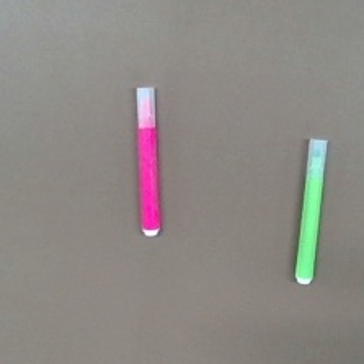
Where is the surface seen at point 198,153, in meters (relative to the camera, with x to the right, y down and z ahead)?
(0.014, -0.024, 0.565)

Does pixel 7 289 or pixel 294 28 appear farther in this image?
pixel 7 289

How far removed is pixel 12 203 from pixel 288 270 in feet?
0.851

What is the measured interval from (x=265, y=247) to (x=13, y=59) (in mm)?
280

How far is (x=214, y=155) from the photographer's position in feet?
1.854

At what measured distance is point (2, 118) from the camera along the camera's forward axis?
1.842 feet

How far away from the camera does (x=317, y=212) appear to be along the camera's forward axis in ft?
1.848

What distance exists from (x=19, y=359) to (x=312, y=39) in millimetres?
399

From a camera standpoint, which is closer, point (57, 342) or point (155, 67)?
point (155, 67)

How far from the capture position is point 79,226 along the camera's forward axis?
575mm

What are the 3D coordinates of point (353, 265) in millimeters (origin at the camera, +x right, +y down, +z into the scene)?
(157, 77, 579)

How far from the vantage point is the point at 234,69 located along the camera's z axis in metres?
0.554

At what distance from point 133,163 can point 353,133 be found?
0.647ft

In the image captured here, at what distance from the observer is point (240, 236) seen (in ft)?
1.889

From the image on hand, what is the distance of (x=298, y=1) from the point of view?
54.5cm

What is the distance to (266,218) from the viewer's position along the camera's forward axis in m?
0.573
